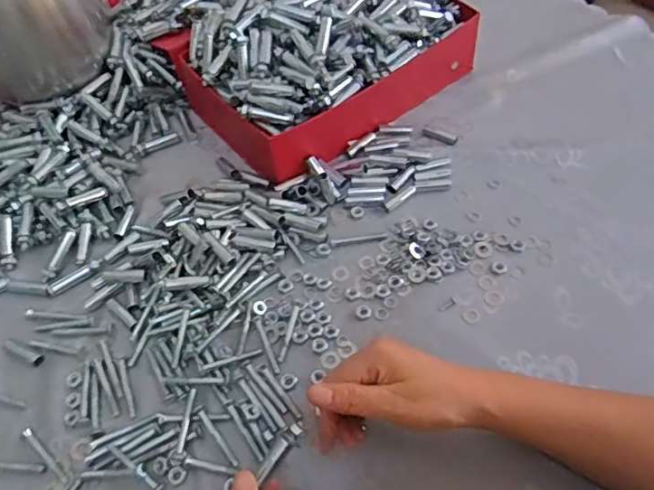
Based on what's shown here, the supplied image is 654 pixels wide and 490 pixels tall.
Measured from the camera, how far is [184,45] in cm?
62.3

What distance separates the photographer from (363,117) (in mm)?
621

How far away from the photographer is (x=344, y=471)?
1.379 feet

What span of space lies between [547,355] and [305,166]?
299 mm

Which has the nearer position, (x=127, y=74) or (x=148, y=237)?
(x=148, y=237)

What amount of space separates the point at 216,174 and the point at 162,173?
60 millimetres

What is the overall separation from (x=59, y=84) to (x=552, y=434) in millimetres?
623

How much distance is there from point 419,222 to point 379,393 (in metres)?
0.235

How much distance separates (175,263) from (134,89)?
262 mm

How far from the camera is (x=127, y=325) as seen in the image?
506mm

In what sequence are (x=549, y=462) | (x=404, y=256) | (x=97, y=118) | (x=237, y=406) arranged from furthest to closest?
1. (x=97, y=118)
2. (x=404, y=256)
3. (x=237, y=406)
4. (x=549, y=462)

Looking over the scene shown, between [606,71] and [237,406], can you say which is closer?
[237,406]

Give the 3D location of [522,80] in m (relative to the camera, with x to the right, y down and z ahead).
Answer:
(0.238, -0.201, 0.669)

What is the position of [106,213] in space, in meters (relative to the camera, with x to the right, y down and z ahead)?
(-0.228, -0.032, 0.582)

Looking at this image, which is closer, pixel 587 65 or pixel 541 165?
pixel 541 165

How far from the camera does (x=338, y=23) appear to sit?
569 millimetres

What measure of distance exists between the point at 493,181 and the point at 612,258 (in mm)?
139

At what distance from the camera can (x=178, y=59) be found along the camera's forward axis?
0.620 meters

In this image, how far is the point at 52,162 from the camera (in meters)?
0.604

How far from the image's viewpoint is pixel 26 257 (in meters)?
0.558

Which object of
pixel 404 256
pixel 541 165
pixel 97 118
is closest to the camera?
pixel 404 256

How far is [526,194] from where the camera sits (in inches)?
22.35

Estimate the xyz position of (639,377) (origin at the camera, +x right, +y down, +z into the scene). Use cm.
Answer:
(25.9, 11.0, 45.2)
